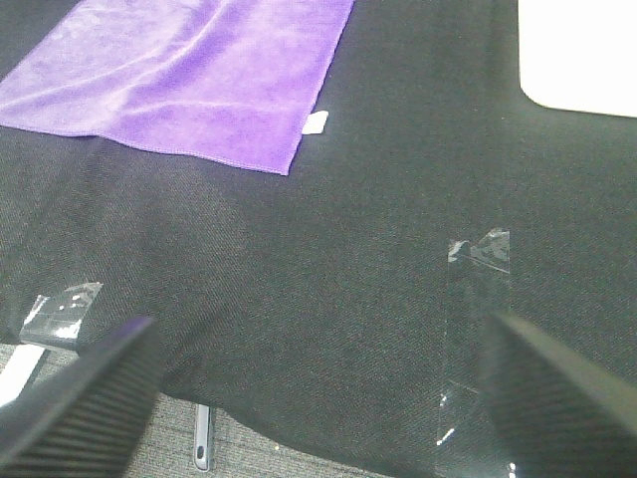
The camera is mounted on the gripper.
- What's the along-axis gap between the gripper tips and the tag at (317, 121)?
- 0.345 meters
